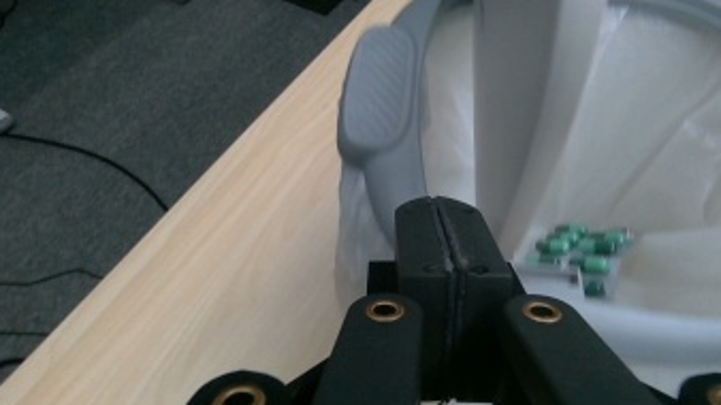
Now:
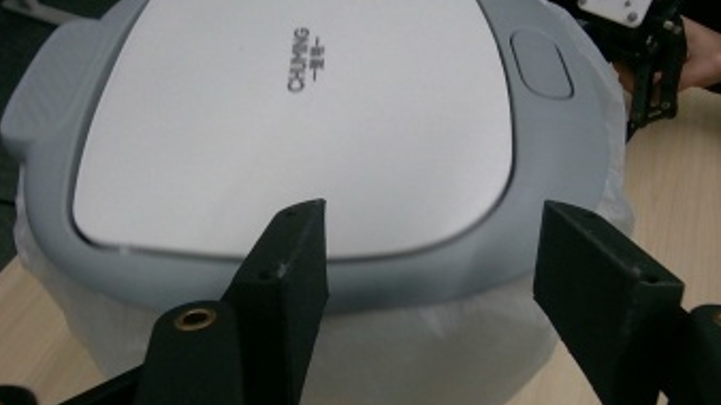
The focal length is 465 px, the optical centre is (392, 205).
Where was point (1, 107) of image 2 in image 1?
[80, 57]
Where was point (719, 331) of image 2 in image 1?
on the gripper
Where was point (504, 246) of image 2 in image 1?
out of view
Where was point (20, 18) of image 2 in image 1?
out of view
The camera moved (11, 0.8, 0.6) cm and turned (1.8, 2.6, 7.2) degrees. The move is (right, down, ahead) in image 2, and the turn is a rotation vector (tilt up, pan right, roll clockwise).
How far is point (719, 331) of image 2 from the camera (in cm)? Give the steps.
Same point in image 1: it moves with the camera, so can't triangulate
Depth by eye ~ 6.6 cm
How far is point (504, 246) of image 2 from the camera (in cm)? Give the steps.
Same point in image 1: out of view, so can't triangulate
Depth by eye ~ 13.8 cm
